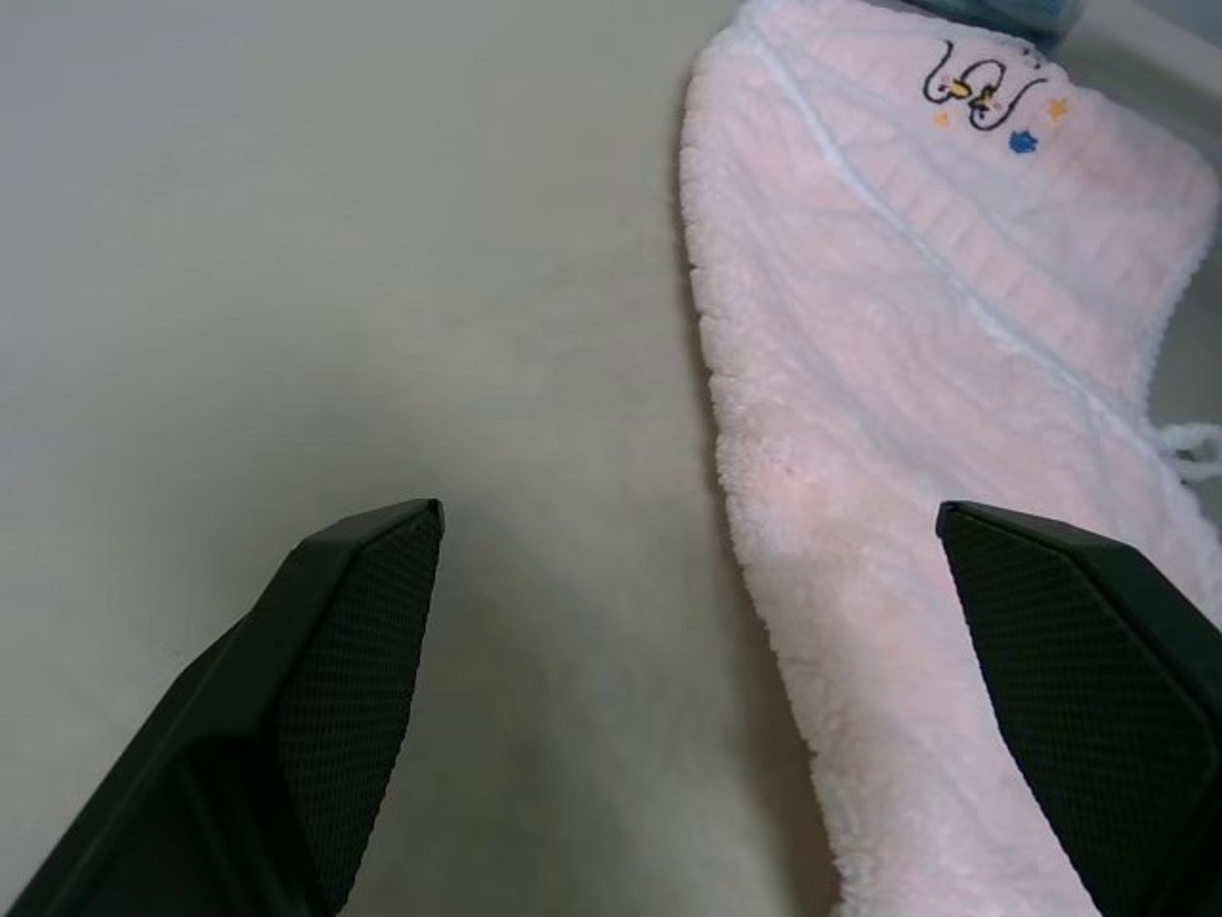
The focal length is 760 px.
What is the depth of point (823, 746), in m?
0.147
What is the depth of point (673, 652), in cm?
15.5
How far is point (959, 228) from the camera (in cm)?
26.5
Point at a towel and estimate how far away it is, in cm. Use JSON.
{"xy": [948, 247], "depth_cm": 25.5}
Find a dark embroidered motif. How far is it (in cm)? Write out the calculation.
Pixel: (978, 86)
Endpoints: (931, 72), (1018, 106)
Span in the image = sqrt((1018 - 931)^2 + (106 - 72)^2) = 93 px
Real span ≈ 4.0 cm
Depth = focal length * real span / span in the image = 760 * 4.0 / 93 = 32.7 cm
